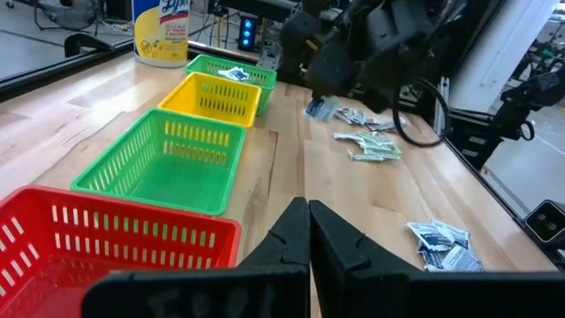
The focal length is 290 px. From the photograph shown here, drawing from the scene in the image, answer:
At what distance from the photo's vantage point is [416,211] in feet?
1.359

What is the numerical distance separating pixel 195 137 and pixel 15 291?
8.61 inches

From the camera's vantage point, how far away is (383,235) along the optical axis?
361mm

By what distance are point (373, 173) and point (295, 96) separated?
279 millimetres

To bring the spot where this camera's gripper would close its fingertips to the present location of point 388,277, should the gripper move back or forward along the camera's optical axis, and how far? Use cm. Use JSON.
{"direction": "back", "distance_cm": 6.5}

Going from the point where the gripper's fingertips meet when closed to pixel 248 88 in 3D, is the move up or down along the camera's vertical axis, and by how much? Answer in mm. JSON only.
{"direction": "up", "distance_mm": 140}

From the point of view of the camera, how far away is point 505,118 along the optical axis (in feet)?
2.492

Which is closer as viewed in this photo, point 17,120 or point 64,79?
point 17,120

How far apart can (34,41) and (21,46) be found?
161mm

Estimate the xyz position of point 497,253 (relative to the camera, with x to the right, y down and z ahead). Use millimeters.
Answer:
(285, 123, 378)

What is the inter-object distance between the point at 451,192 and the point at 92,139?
1.825 ft

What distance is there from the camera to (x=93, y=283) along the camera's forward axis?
22.3 centimetres

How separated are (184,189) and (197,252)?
12.5 cm

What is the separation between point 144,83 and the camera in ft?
1.785

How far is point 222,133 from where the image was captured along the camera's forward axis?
0.360 metres

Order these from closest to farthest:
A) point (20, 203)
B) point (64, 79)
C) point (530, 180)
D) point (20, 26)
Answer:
1. point (20, 203)
2. point (64, 79)
3. point (530, 180)
4. point (20, 26)

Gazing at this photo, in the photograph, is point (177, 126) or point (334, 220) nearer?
point (334, 220)

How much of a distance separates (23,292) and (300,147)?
378 mm

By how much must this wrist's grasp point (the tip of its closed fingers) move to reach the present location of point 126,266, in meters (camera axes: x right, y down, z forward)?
(-0.141, 0.067, 0.125)

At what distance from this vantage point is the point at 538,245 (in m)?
0.411

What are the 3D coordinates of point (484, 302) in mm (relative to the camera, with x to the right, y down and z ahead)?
(26, 18, 36)

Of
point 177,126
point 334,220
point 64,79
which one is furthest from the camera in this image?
point 64,79

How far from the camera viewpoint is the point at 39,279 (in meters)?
0.214

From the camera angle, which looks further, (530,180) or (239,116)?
(530,180)

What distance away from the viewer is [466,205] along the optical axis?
45.8cm

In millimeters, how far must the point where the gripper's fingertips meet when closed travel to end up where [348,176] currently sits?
353

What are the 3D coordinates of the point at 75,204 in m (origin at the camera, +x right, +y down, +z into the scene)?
(-0.155, 0.032, 0.209)
